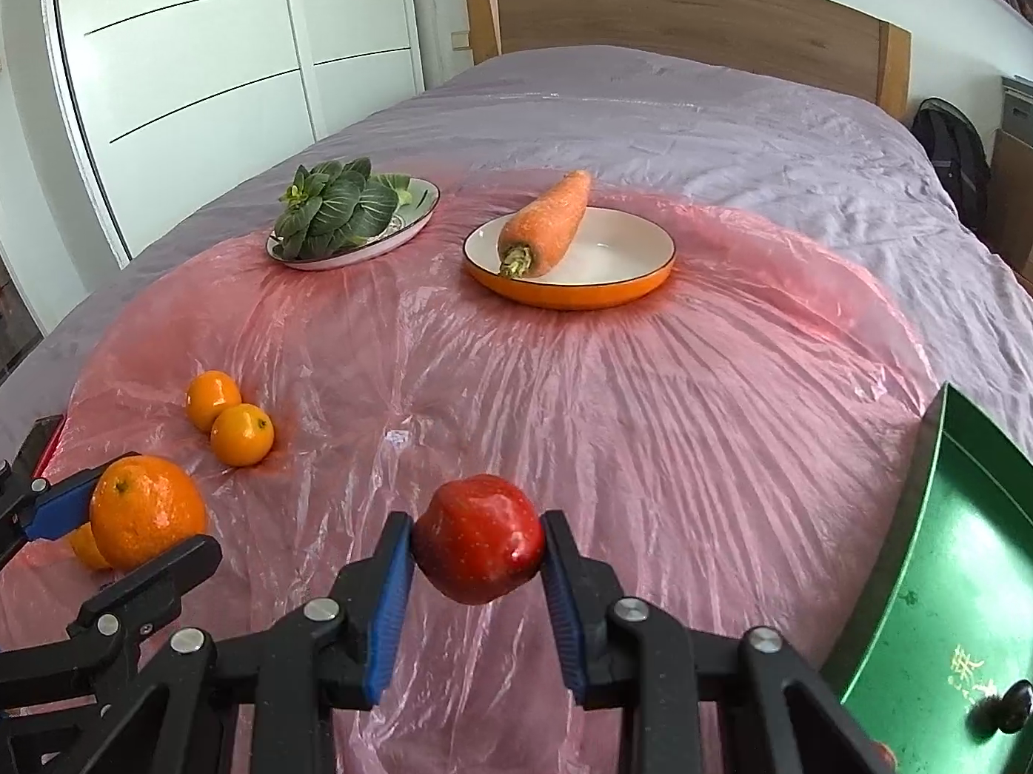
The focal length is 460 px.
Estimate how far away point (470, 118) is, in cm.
74.5
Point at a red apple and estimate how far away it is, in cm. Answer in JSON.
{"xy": [480, 539], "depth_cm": 10.0}
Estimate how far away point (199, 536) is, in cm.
12.2
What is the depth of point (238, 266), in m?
0.384
